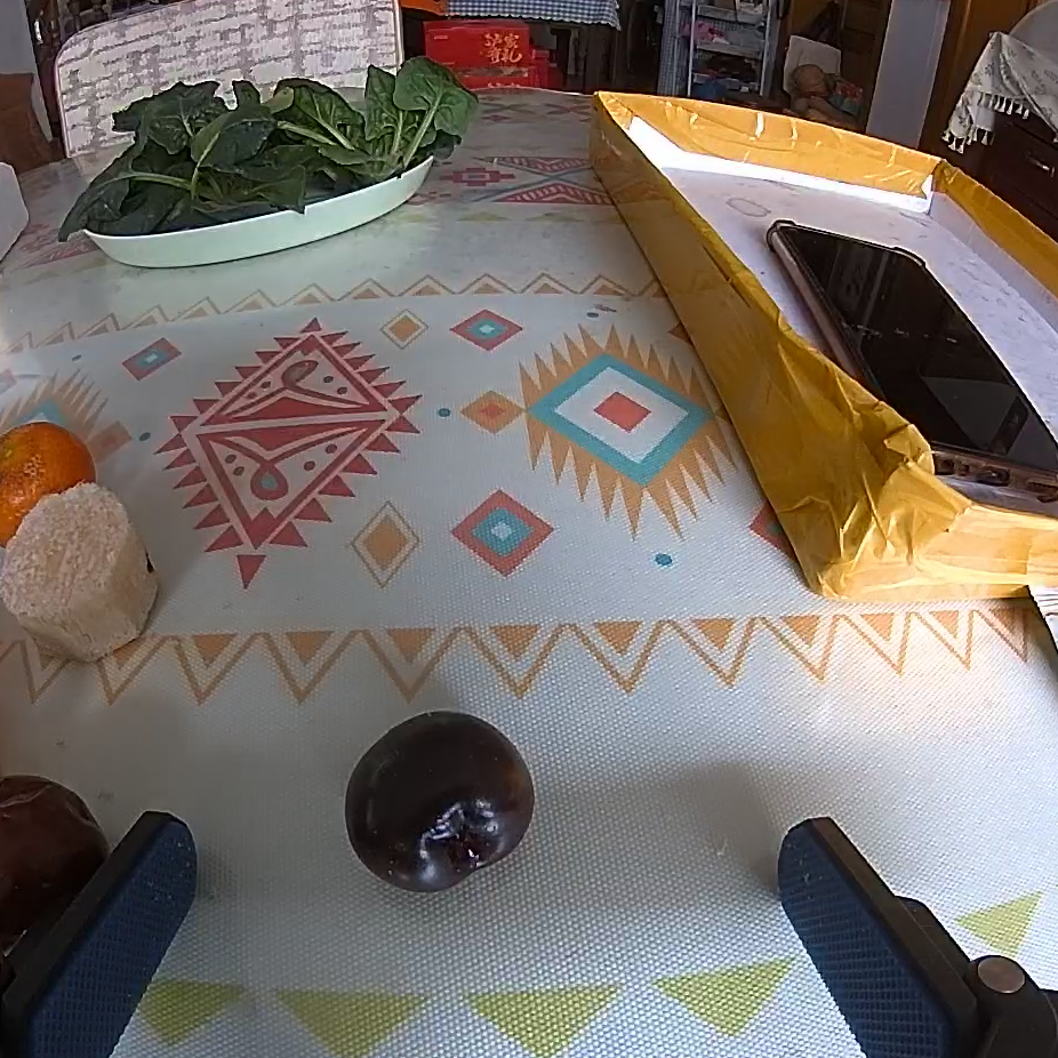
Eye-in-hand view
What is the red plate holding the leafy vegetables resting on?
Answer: The plate is pale green, and it's on the table.
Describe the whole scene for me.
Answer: A gripper with two dark blue jaws is over a table with a colourful geometric-patterned cover, and a shiny dark round fruit or vegetable sits between the jaws. An orange fruit, a pale beige chunky object and part of a dark reddish-brown item are on the left, with a dish of leafy greens farther back. On the right, a phone lies in a shallow box edged with yellow tape, and a chair and some household items are in the background.
Which is closer: the black phone at column 921, row 357, the yellow tray at column 818, row 448?
Answer: Looks like the yellow tray.
Width of the dark plum at column 441, row 802 please.
Answer: roughly 2.9 cm
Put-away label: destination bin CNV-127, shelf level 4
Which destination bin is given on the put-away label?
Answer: The destination bin is CNV-127.
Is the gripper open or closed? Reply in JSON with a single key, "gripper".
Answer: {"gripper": "open"}
